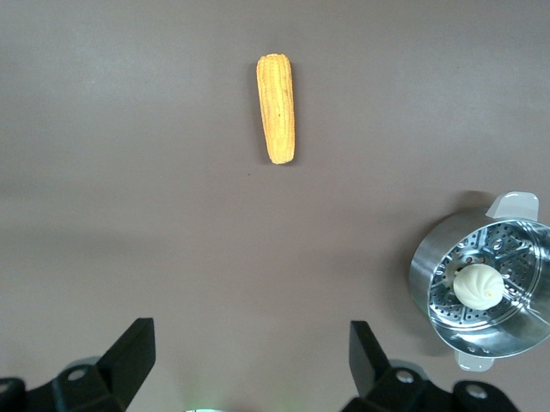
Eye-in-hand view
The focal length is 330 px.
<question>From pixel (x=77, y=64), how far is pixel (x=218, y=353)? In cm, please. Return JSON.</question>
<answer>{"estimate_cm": 54.4}</answer>
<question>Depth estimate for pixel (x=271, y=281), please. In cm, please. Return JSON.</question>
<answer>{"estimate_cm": 59.1}</answer>
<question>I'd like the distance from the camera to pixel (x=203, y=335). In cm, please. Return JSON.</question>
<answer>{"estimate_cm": 61.6}</answer>
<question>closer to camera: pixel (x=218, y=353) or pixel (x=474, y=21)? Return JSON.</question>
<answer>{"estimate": "pixel (x=474, y=21)"}</answer>
